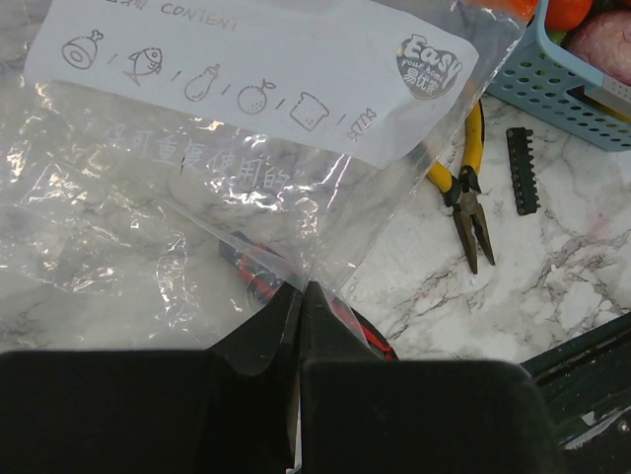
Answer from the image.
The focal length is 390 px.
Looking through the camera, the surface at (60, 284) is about 23.1cm away.
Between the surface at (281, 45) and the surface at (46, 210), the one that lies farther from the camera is the surface at (46, 210).
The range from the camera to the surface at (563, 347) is 36.4cm.
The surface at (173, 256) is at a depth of 25.2cm.
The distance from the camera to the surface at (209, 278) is 25.9cm.
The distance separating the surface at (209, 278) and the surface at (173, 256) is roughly 2.8cm.
